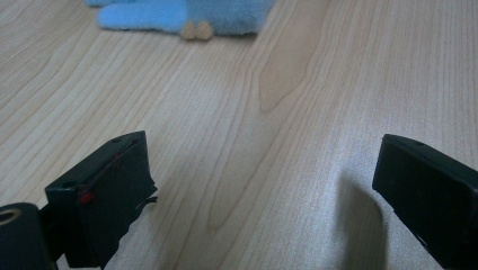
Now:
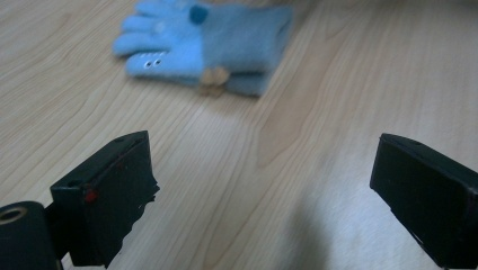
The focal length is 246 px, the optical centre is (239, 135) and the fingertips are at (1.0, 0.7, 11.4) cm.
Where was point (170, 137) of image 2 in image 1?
[155, 90]
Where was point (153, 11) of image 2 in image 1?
out of view
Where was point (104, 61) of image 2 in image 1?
[69, 14]
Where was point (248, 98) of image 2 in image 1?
[243, 39]
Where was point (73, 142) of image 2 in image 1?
[38, 104]
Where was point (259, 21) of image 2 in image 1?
out of view
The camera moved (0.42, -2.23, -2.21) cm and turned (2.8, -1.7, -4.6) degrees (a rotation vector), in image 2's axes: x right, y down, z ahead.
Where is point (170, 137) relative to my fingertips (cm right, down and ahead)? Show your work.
Match in image 1: (155, 90)
Lens distortion: small
Without the rotation = (155, 90) rotated by (-2.8, 1.7, 4.6) degrees = (167, 97)
Shift in y = 97 - 137 = -40 px
Pixels from centre = 97 - 135 = -38 px
Depth = (focal length * move down - pixels from centre * move ahead) / shift = (246 * (-2.23) - (-38) * (-2.21)) / (-40) = (-548.58 - 83.98) / (-40) = -632.56 / (-40) = 15.8 cm
Right of the camera = (x - centre x) * depth / focal length = (170 - 239) * 15.8 / 246 = -4.4 cm
Down from the camera = (y - centre y) * depth / focal length = (137 - 135) * 15.8 / 246 = 0.1 cm
From the fingertips = (right, down, depth) - fingertips = (-4.4, 0.1, 15.8) - (1.0, 0.7, 11.4) = (-5.4, -0.6, 4.4) cm
Is that point where the fingertips would close? no
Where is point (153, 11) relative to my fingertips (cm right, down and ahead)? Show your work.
Match in image 1: out of view, so can't triangulate
Depth ≈ 18.7 cm
Right of the camera = (x - centre x) * depth / focal length = (153 - 239) * 18.7 / 246 = -6.5 cm
Down from the camera = (y - centre y) * depth / focal length = (11 - 135) * 18.7 / 246 = -9.4 cm
From the fingertips = (right, down, depth) - fingertips = (-6.5, -9.4, 18.7) - (1.0, 0.7, 11.4) = (-7.5, -10.1, 7.3) cm
Is that point where the fingertips would close? no
